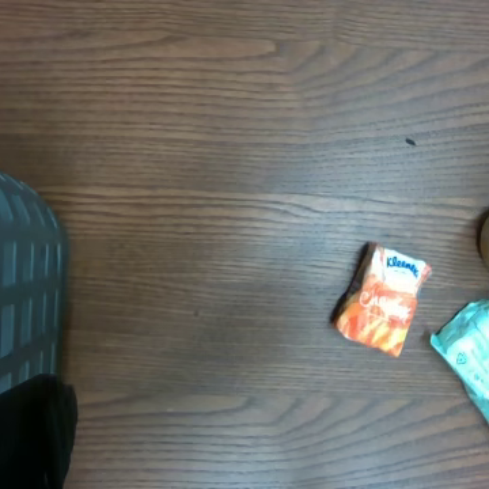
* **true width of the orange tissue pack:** 5.1 centimetres
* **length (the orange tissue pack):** 7.4 centimetres
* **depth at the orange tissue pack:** 32.5 centimetres
